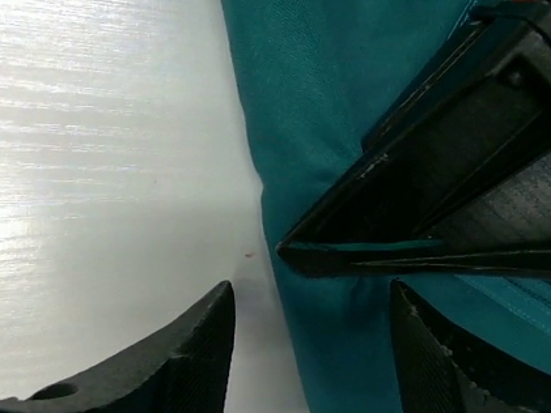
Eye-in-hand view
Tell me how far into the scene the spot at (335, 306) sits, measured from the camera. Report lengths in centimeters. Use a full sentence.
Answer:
The spot at (335, 306) sits 16.0cm from the camera.
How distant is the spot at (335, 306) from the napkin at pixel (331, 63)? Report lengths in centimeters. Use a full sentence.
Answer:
distance from the napkin at pixel (331, 63) to the spot at (335, 306) is roughly 7.4cm
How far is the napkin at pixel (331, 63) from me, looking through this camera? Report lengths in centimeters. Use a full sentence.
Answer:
Seen from the camera, the napkin at pixel (331, 63) lies at a depth of 13.6cm.
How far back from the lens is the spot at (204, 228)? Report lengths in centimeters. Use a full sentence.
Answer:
Relative to the camera, the spot at (204, 228) sits at a depth of 15.0cm.
